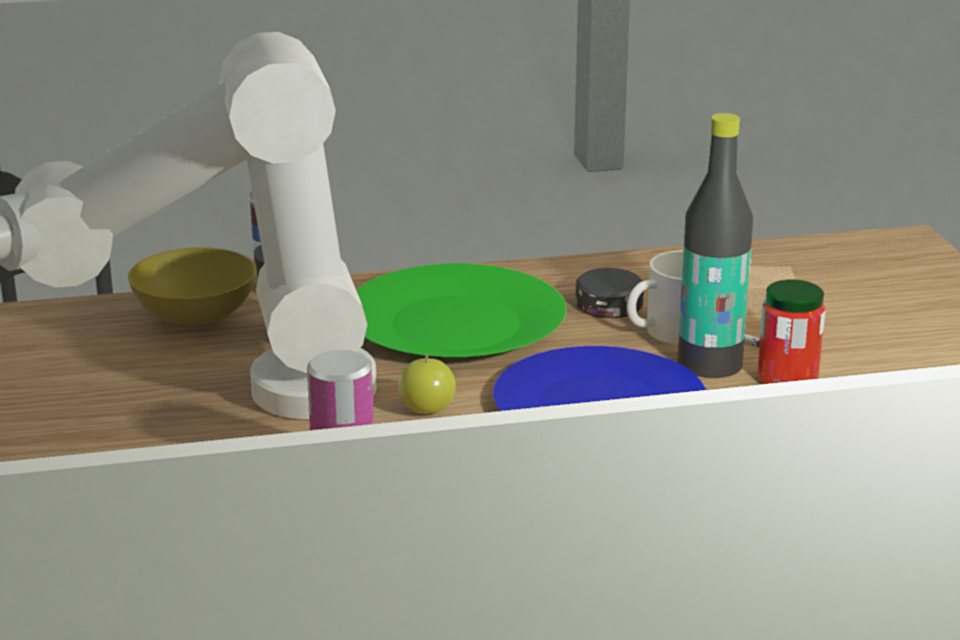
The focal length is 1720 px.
1. Not the pixel distance, the real one: how far is the bottle at column 716, row 263 from the bowl at column 193, row 281? Roughly is fine.
0.7 m
2. I'm trying to figure out if the jar at column 791, row 332 or point column 310, row 550 is closer to the camera. Which?
point column 310, row 550
3. Need depth of the bowl at column 193, row 281 from the camera. Roughly is fine.
2.2 m
4. dist the can at column 607, row 292 to the jar at column 791, row 332? Roughly is fine.
0.3 m
5. How far back from the lens is the bottle at column 716, row 263? Roughly is fine.
1.9 m
6. what depth is the can at column 607, row 292 at
Roughly is fine.
2.1 m
